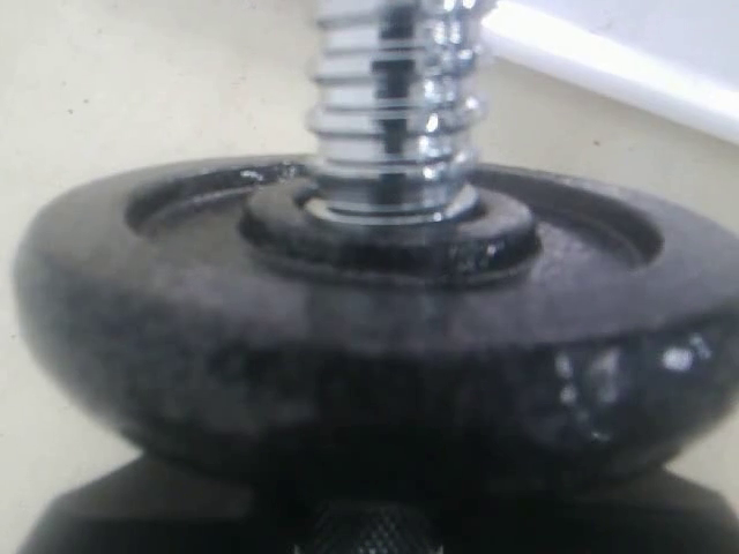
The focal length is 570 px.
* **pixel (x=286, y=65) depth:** 18.9 cm.
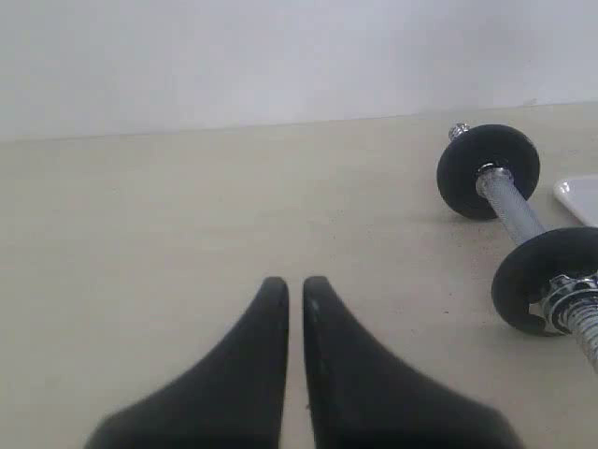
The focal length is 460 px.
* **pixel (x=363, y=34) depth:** 61.5 cm.
